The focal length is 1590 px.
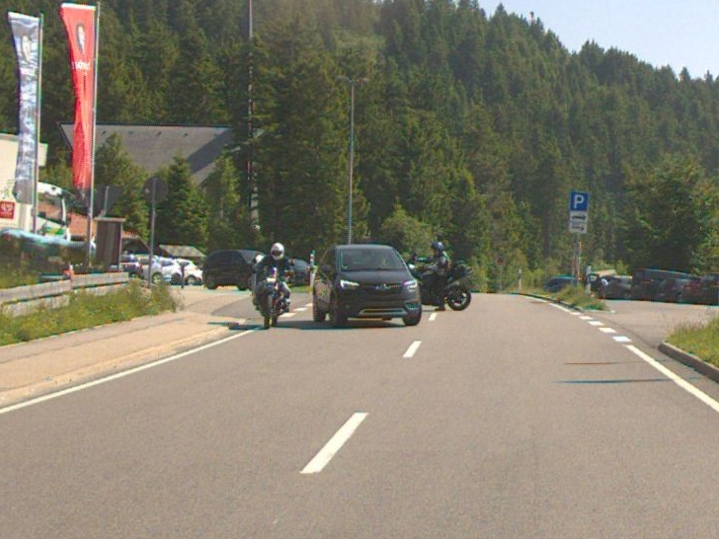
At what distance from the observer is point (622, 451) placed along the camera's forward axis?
1210 centimetres

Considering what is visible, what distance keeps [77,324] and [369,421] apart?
47.9 ft

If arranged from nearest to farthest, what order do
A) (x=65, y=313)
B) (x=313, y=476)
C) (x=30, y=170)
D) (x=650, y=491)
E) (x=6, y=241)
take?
1. (x=650, y=491)
2. (x=313, y=476)
3. (x=65, y=313)
4. (x=6, y=241)
5. (x=30, y=170)

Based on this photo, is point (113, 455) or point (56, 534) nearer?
point (56, 534)

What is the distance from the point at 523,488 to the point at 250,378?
972 centimetres

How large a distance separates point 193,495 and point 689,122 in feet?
46.3

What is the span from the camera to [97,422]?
1467 cm

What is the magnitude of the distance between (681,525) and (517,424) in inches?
202

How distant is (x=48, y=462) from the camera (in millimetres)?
11939

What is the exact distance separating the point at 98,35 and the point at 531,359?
51.2ft

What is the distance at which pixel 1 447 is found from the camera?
12.8 m

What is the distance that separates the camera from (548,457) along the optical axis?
462 inches

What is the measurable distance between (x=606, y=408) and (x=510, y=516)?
639 centimetres

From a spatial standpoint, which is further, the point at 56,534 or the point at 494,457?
the point at 494,457

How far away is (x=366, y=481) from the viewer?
10.6 m

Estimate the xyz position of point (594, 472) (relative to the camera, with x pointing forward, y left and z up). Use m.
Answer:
(11.07, -1.64, -1.35)

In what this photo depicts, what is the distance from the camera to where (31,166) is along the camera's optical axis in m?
37.1

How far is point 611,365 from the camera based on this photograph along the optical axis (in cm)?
2080

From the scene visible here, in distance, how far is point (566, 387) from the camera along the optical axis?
1774cm

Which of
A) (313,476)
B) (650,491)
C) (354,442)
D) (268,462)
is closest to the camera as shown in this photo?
(650,491)

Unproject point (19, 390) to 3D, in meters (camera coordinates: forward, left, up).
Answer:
(17.70, 3.58, -1.22)

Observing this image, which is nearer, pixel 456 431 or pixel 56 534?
pixel 56 534

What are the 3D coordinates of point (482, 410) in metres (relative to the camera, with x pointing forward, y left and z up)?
(15.28, -1.18, -1.29)
